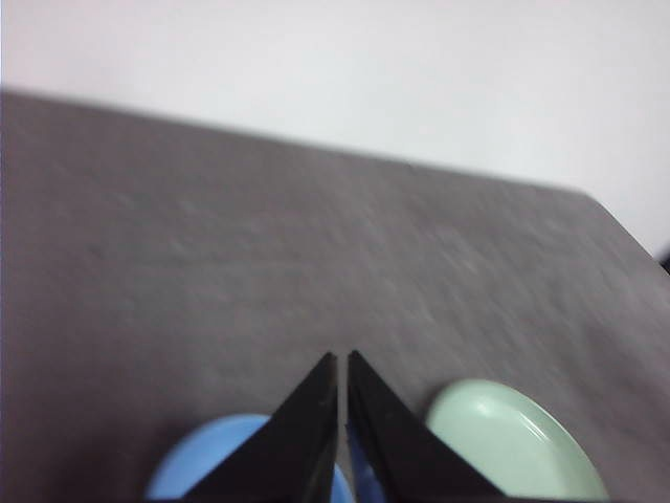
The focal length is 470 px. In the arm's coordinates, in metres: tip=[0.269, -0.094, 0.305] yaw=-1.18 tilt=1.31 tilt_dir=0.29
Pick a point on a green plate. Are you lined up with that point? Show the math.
Green plate: pixel (513, 445)
Where the gripper would land if lowered straight down: below the picture
Offset right in the picture ≈ 0.287 m
Offset up in the picture ≈ 0.199 m
Picture right, in the arm's axes = (cos(yaw), sin(yaw)) = (cos(-1.18), sin(-1.18)) = (0.381, -0.925)
Picture up, in the arm's axes = (-sin(yaw), cos(yaw)) = (0.925, 0.381)
Move = offset right × picture right + offset up × picture up = 0.287 × (0.381, -0.925) + 0.199 × (0.925, 0.381) = (0.293, -0.190) m
Target = tip + move = (0.269, -0.094) + (0.293, -0.190) = (0.562, -0.284) m
Length of the move = √(0.293² + (-0.190)²) = 0.349 m
Lined up (within 0.02 m)? 0.349 ≥ 0.02, so no
